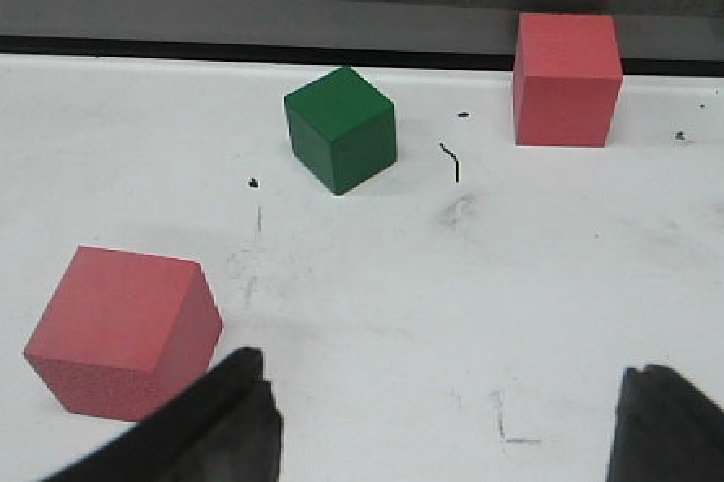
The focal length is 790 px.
Is the pink cube located at (119, 330) more than 5 cm wide, edge to edge? True or false? true
How far is the green cube located at (340, 127) located from the pink cube located at (119, 330)? roughly 16.4 cm
Hey, which is nearer the camera, the pink cube located at (119, 330) or the green cube located at (340, 127)? the pink cube
